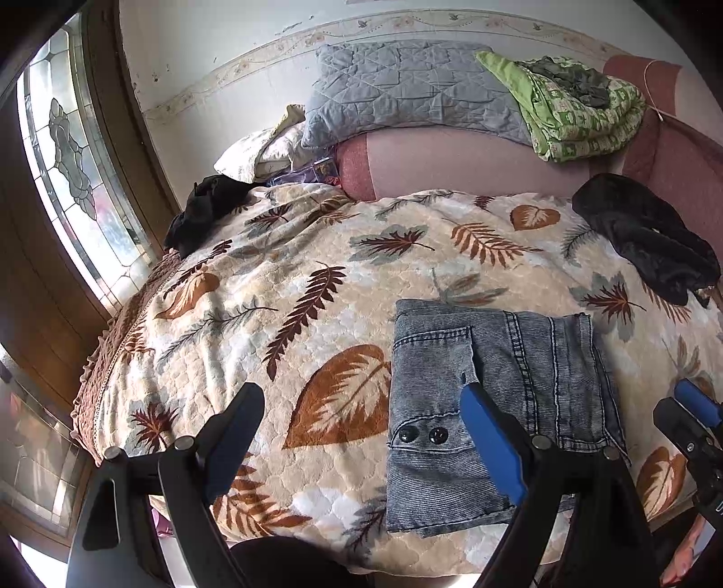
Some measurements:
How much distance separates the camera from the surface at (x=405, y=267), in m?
Around 0.428 meters.
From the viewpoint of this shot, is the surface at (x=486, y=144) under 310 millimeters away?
Nope
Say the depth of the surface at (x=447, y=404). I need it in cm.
Close to 21.1 centimeters.
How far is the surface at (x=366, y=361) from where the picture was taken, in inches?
I'd estimate 12.4 inches.
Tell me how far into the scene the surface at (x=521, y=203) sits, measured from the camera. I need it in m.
That's 0.542 meters.
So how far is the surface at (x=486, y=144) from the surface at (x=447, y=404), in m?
Approximately 0.646 meters.
